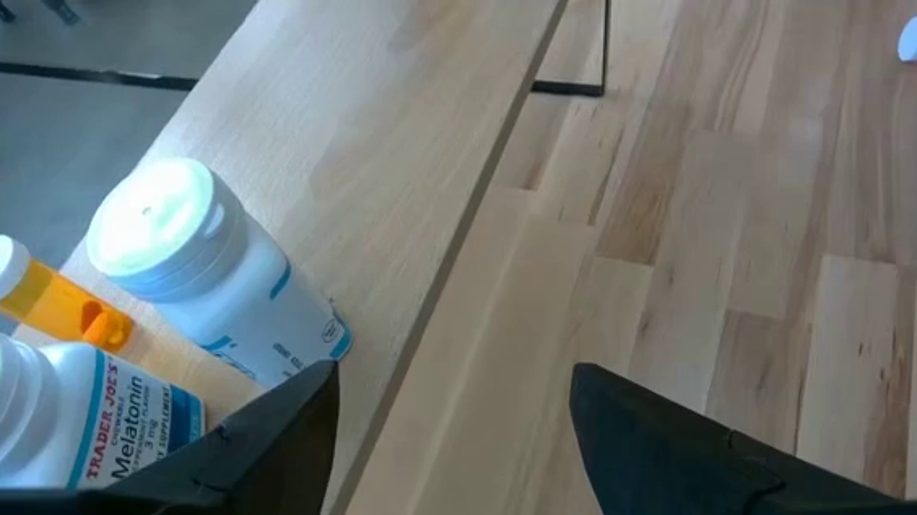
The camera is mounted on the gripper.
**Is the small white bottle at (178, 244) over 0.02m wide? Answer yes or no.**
Yes

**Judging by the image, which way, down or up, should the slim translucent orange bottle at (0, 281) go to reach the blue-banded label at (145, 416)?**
down

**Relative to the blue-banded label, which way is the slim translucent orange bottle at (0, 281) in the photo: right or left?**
left

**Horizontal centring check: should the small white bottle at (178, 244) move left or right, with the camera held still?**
right

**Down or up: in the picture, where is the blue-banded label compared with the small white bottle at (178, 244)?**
down

